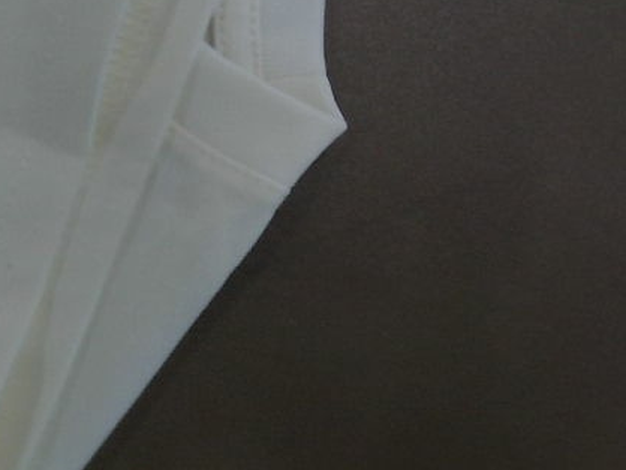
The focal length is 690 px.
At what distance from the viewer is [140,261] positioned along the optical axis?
16.8 cm

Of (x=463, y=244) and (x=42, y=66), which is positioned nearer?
(x=42, y=66)

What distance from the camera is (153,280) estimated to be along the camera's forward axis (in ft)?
0.552

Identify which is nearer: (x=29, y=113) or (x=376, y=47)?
(x=29, y=113)

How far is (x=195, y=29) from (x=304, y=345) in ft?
0.272

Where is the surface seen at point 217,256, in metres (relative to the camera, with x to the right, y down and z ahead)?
(-0.023, 0.005, 0.172)

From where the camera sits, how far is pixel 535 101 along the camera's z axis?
0.639ft

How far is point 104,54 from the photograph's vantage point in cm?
16.6

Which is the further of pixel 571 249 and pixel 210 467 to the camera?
pixel 571 249

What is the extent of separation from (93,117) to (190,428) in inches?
3.09

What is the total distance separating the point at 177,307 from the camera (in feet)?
0.557

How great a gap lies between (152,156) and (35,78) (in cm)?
3.1

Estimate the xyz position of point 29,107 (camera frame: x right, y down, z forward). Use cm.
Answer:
(-6.4, -2.9, 16.2)

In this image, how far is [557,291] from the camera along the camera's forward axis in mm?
197

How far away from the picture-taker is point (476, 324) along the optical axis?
0.190m

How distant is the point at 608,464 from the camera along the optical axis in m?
0.201

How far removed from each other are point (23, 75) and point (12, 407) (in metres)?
0.076

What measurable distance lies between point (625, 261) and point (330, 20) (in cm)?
11.0

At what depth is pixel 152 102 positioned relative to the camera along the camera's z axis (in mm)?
169

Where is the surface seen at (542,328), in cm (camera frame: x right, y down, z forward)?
(6.6, 2.7, 19.5)

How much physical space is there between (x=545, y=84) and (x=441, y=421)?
9.9 cm
